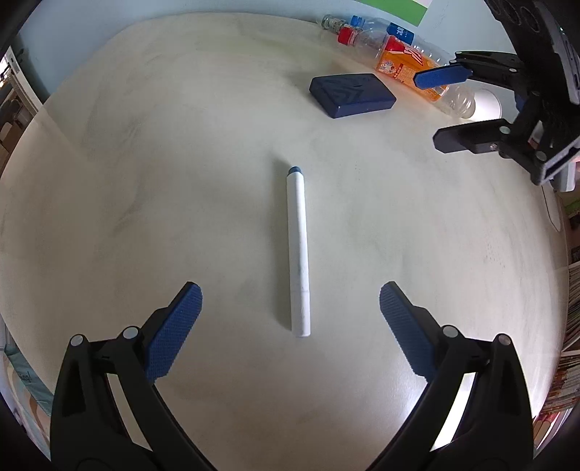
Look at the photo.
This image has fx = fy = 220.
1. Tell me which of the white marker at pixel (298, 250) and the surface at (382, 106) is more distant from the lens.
the surface at (382, 106)
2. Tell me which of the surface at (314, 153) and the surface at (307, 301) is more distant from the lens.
the surface at (314, 153)
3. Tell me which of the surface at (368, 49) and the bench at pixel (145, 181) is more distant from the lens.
the surface at (368, 49)
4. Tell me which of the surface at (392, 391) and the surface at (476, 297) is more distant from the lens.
the surface at (476, 297)
